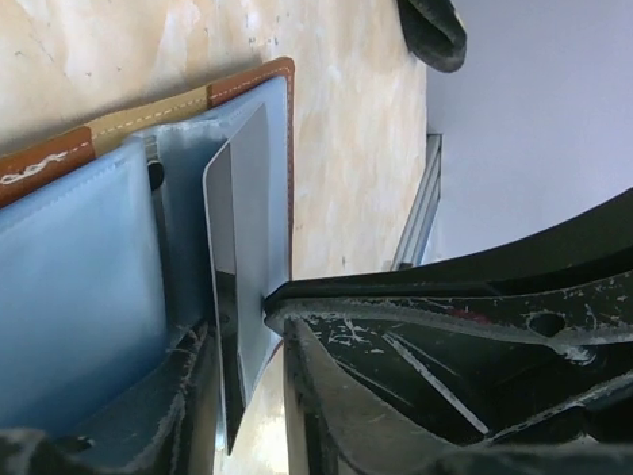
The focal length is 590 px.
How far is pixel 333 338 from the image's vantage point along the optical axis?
0.186 m

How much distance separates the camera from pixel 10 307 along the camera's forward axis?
7.8cm

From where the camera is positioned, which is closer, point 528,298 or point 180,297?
point 180,297

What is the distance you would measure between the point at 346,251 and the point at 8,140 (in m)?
0.236

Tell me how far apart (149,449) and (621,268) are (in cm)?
15.6

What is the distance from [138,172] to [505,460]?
0.286 ft

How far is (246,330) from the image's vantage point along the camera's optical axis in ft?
0.551

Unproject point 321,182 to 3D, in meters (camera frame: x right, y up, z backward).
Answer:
(0.001, 0.025, -0.264)

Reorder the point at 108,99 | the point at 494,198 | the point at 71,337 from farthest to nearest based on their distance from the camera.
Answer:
1. the point at 494,198
2. the point at 108,99
3. the point at 71,337

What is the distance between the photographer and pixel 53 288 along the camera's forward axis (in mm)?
87

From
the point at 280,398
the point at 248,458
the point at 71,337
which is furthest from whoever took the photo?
the point at 280,398

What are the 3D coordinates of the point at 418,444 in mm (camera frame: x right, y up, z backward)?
(12, -26, -73)

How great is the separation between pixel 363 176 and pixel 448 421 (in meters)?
0.177

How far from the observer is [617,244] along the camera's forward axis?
17.8cm

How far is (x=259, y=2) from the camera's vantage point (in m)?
0.185

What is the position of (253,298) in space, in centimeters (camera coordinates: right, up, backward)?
(-1.9, -1.8, -17.1)

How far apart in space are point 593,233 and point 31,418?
16.3 cm

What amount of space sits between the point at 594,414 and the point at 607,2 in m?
0.475

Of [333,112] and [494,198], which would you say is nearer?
[333,112]

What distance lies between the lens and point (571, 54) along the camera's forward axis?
575mm

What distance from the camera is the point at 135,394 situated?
0.091 metres

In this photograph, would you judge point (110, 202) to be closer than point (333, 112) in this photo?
Yes

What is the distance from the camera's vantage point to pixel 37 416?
8.5 centimetres
